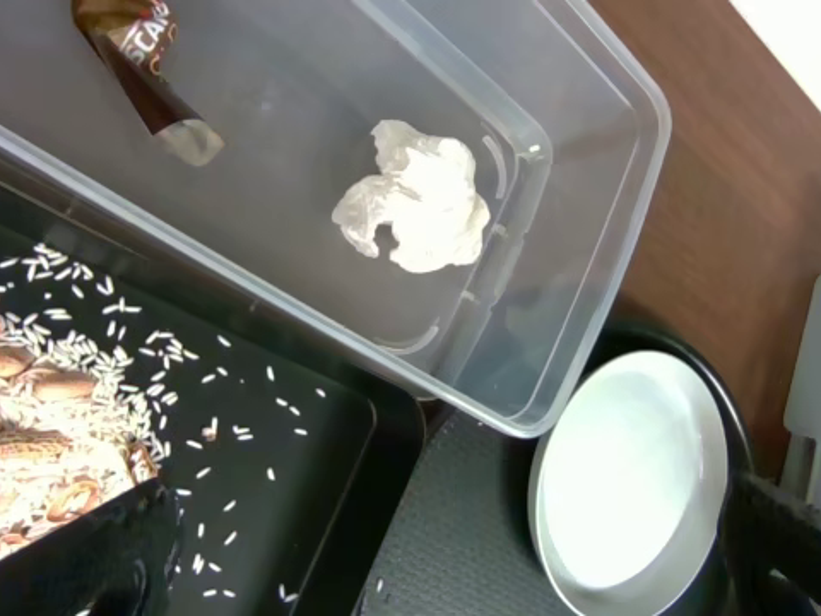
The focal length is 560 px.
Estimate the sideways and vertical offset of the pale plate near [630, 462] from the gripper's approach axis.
Right by 0.128 m; down by 0.205 m

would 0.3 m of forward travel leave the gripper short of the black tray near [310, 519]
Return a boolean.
False

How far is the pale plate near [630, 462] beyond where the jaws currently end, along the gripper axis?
Roughly 0.242 m

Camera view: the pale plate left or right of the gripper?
Right

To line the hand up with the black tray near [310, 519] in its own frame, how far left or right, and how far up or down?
Left by 0.074 m; down by 0.151 m

